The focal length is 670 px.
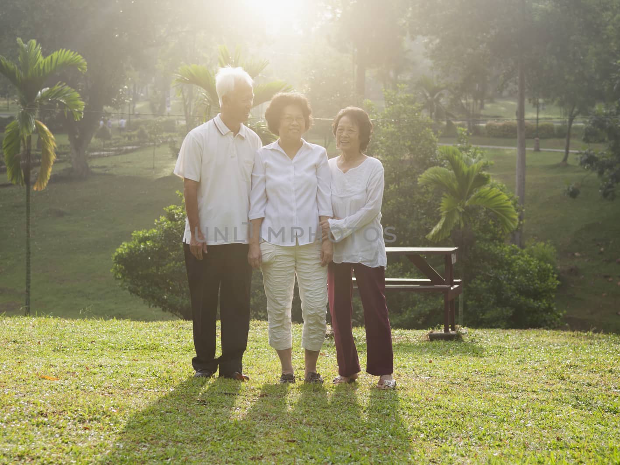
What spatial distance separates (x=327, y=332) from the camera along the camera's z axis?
847cm

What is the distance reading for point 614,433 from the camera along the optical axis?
3.84 meters

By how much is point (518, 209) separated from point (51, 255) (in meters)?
15.4

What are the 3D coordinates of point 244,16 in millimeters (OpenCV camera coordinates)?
(-2802, -9206, 28676)

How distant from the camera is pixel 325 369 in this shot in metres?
5.57

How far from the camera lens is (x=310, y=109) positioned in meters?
4.94

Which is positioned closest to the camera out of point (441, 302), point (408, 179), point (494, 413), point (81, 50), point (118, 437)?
point (118, 437)

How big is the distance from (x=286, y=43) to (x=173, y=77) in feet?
41.2

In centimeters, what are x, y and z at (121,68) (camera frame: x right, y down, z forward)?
(-826, -720, 2937)

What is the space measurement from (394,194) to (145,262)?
5872mm

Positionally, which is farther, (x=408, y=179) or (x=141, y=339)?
(x=408, y=179)

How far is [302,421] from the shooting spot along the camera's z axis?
3865mm

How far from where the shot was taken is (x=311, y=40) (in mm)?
46016

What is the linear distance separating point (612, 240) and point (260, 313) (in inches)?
643

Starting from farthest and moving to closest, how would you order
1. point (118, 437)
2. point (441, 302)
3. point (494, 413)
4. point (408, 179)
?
point (408, 179) > point (441, 302) > point (494, 413) > point (118, 437)

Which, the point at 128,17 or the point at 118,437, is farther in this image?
the point at 128,17

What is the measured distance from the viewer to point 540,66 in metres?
24.7

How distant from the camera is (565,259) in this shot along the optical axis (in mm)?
23040

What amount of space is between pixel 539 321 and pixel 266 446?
11.3 meters

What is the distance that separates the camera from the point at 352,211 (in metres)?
4.66

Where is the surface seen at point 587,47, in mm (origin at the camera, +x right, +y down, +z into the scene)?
(9835, -6554, 24085)

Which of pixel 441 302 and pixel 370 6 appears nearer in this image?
pixel 441 302

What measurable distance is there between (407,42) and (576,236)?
4336cm
